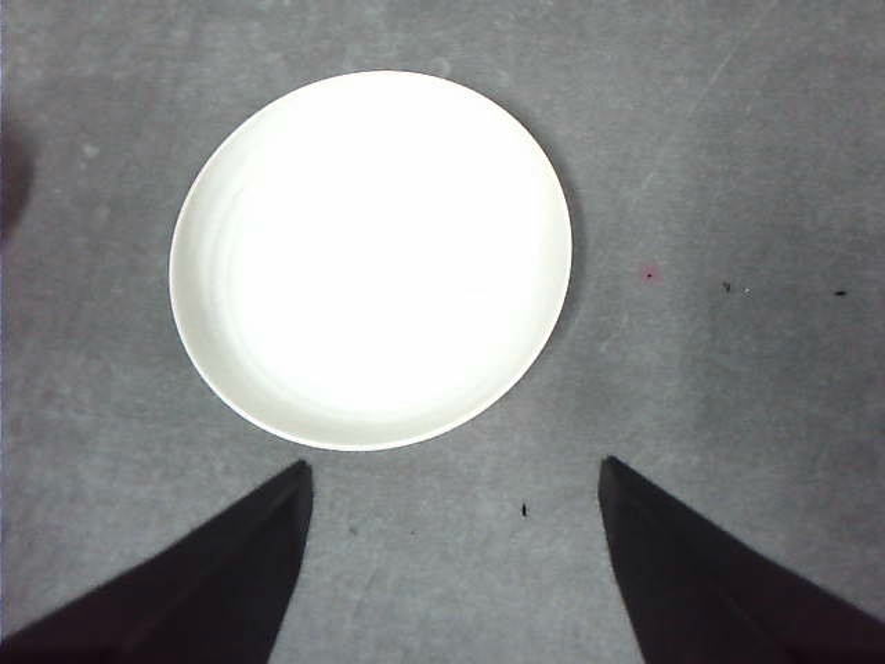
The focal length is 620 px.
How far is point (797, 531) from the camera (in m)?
0.281
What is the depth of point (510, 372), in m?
0.293
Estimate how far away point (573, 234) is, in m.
0.331
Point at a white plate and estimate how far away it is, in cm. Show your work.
Pixel: (369, 262)
Opposite edges: (170, 260), (569, 260)
Apparent size = 569 - 170 = 399 px
Physical size ≈ 20.0 cm
Distance from the camera = focal length · physical size / apparent size = 620 · 20.0 / 399 = 31.1 cm
